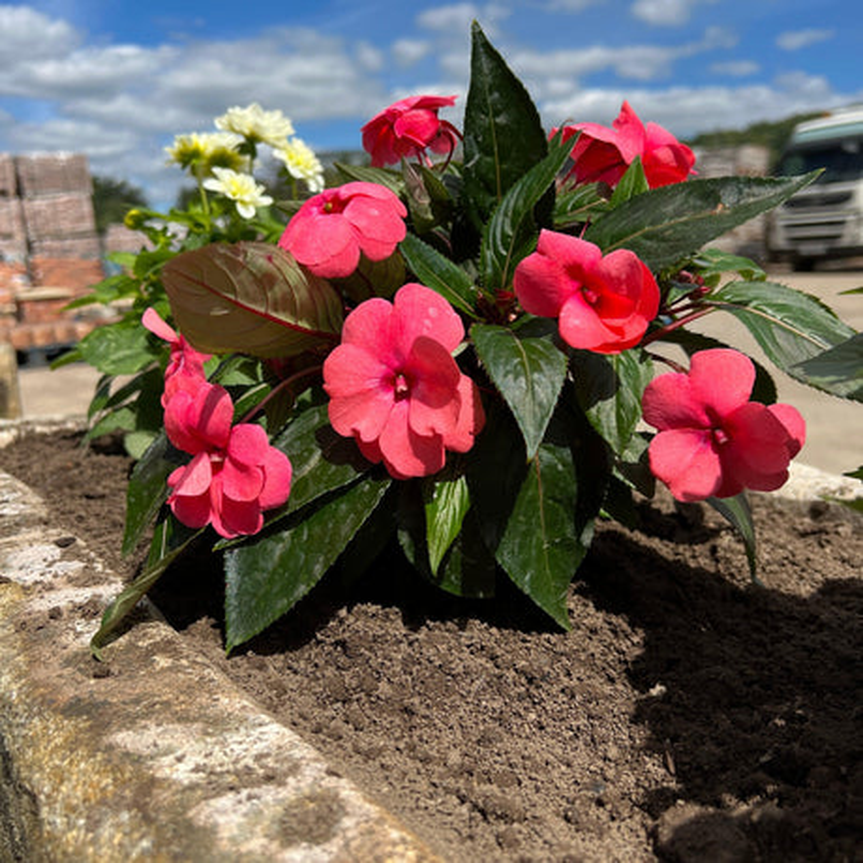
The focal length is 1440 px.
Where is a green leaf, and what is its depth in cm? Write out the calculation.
Location: (687, 216)
Opposite edges: (586, 239), (817, 175)
Size in the image = √((817 - 586)² + (239 - 175)²) = 240 px
Real size ≈ 8.9 cm
Depth = focal length × real size / size in the image = 1440 × 8.9 / 240 = 53.4 cm
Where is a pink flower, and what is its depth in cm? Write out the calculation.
Location: (404, 383)
Opposite edges: (396, 293), (419, 475)
Size in the image = √((419 - 396)² + (475 - 293)²) = 183 px
Real size ≈ 6.7 cm
Depth = focal length × real size / size in the image = 1440 × 6.7 / 183 = 52.7 cm
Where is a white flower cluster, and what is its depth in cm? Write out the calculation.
Location: (239, 156)
Opposite edges: (166, 151), (319, 162)
Size in the image = √((319 - 166)² + (162 - 151)²) = 153 px
Real size ≈ 10.0 cm
Depth = focal length × real size / size in the image = 1440 × 10.0 / 153 = 94.1 cm
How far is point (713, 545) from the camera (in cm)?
71.0
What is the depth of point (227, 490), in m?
0.547
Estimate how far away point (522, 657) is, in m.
0.576
